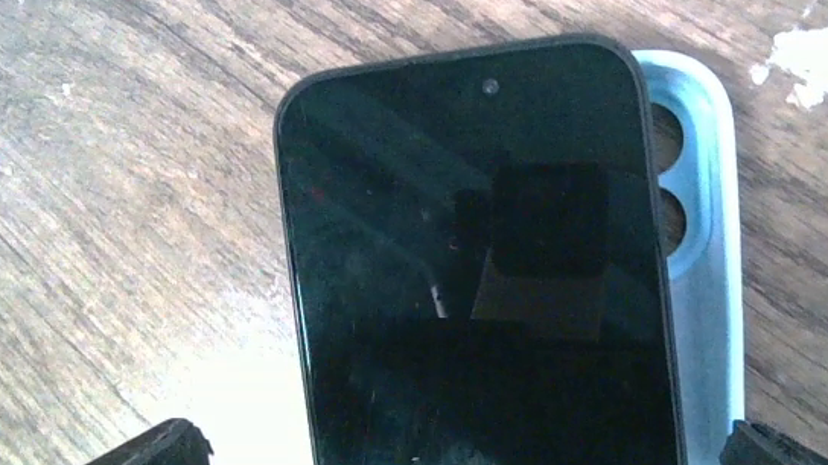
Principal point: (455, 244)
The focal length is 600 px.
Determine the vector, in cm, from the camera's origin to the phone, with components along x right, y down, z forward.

(0.4, -0.8, 11.2)

